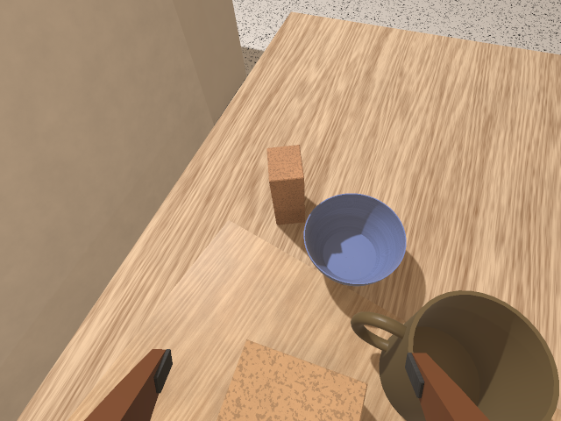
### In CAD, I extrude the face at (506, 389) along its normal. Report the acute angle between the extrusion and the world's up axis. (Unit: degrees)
about 90°

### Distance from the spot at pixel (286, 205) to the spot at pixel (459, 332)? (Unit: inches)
about 7.9 in

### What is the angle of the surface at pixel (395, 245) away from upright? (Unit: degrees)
about 20°

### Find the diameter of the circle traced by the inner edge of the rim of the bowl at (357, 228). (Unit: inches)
about 3.7 in

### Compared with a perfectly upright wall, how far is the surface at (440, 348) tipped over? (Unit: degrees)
about 90°

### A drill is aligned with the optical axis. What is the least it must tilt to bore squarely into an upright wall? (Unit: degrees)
about 59°

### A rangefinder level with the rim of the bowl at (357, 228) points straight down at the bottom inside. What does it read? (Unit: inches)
about 1.8 in

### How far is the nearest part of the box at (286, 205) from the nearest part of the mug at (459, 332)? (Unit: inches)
about 5.0 in

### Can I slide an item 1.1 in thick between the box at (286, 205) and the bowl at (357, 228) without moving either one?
no

